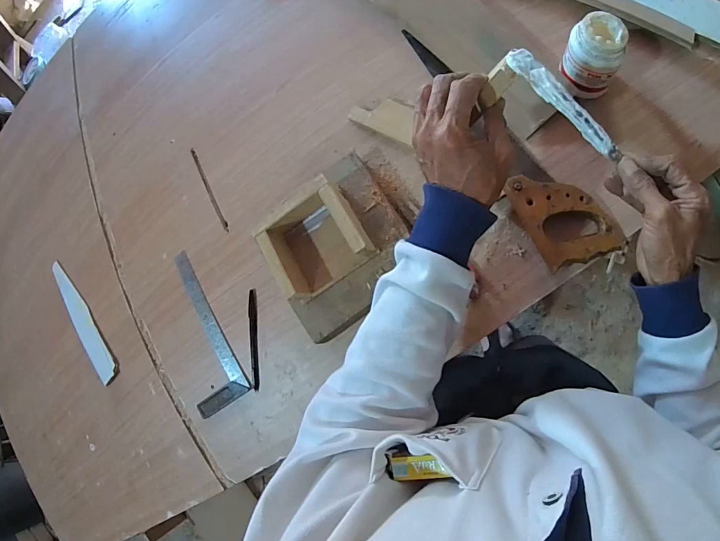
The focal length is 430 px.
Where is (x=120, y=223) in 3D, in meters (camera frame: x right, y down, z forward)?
(-0.480, -0.089, 0.744)

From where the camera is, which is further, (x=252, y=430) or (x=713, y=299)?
(x=713, y=299)

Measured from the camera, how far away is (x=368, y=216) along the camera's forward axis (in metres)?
0.554

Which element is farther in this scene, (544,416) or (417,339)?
(417,339)

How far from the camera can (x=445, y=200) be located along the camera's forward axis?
0.351m

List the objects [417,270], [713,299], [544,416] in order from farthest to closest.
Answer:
1. [713,299]
2. [417,270]
3. [544,416]

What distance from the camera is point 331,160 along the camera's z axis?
622 millimetres

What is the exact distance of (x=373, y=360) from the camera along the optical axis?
0.353 m

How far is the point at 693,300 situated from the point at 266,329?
1.819 ft

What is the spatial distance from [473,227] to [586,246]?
0.222 metres

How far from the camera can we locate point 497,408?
381 mm

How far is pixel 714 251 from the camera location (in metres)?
1.080

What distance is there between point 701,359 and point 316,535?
329 millimetres

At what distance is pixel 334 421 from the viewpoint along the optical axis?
1.150 feet

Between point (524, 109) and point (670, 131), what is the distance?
234 mm

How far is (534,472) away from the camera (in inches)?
9.93

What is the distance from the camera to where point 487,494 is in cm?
23.9

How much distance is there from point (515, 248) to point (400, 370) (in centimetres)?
28.4

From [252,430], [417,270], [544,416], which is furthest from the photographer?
[252,430]

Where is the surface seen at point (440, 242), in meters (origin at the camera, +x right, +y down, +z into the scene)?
(0.068, -0.024, 0.353)

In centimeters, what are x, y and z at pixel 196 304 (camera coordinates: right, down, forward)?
(-27.5, 5.5, 67.1)

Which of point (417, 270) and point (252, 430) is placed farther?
point (252, 430)

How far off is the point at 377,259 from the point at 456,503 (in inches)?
13.91
